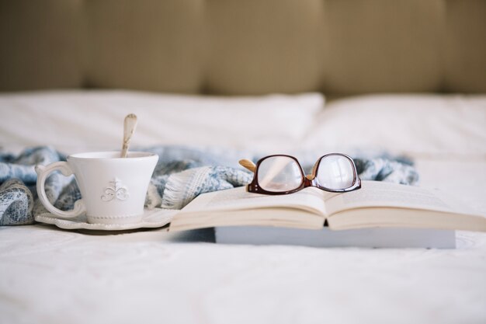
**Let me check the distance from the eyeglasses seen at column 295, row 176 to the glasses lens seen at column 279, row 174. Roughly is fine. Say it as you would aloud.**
Two centimetres.

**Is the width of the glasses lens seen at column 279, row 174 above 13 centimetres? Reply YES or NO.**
NO.

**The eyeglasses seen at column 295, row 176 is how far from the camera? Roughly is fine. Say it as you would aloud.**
Ninety-seven centimetres.

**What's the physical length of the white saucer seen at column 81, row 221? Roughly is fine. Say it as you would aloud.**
Sixteen centimetres.

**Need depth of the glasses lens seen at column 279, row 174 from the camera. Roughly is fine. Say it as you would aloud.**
Ninety-six centimetres.

